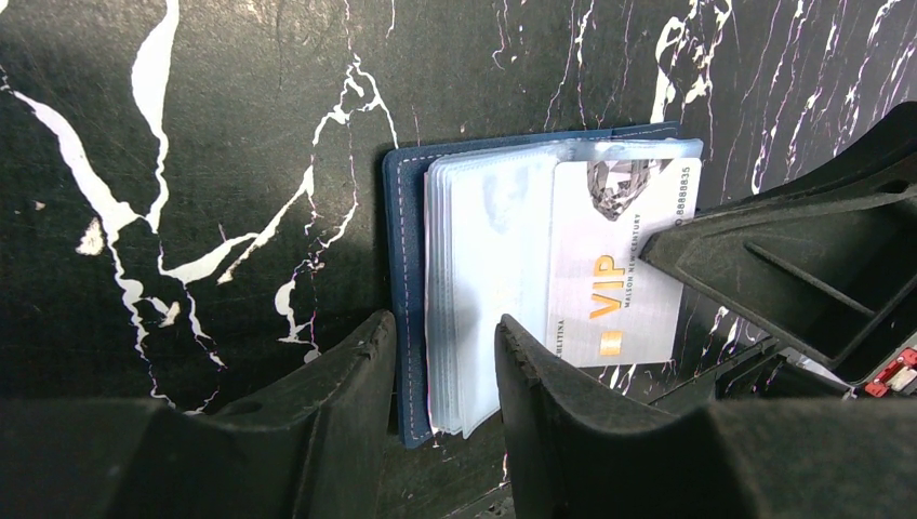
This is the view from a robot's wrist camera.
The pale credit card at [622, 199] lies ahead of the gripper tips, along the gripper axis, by 4.5 centimeters.
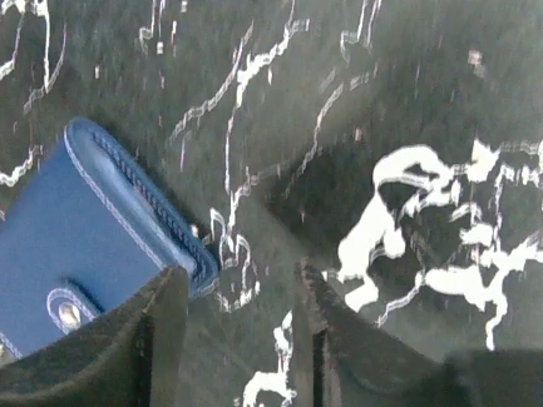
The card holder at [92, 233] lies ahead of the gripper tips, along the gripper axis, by 3.9 centimeters.
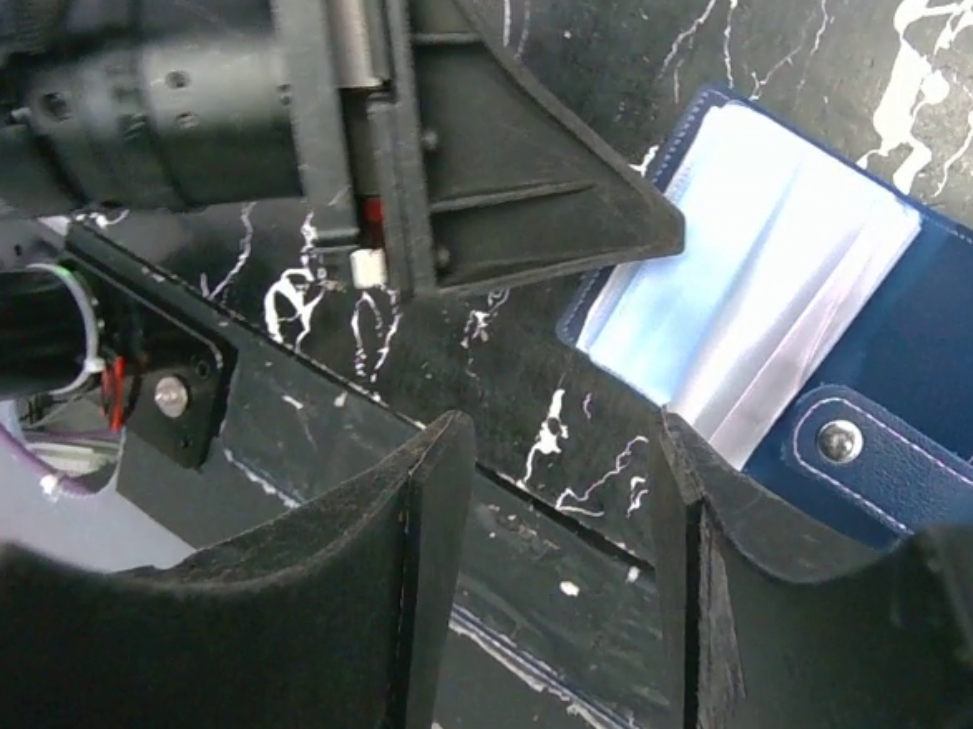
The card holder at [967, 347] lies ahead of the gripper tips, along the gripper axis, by 4.4 centimeters.
